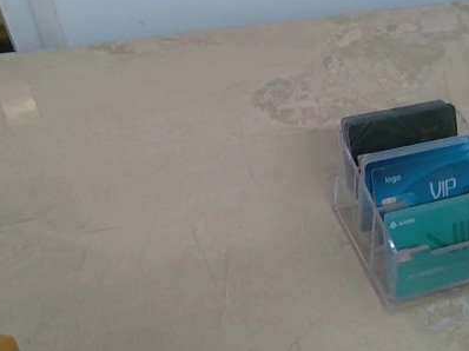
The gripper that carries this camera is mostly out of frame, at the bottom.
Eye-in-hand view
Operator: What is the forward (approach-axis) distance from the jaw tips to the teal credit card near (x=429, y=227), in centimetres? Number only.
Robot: 19.5
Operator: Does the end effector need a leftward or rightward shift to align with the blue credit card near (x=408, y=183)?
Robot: right
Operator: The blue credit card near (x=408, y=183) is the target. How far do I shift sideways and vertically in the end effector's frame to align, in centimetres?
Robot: right by 11.5, then down by 7.0
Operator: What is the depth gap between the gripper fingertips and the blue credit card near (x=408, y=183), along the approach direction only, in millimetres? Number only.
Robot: 219
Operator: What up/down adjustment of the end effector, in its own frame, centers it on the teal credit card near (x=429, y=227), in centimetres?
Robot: down by 9.2
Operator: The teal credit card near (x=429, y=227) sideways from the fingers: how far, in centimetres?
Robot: right by 12.5
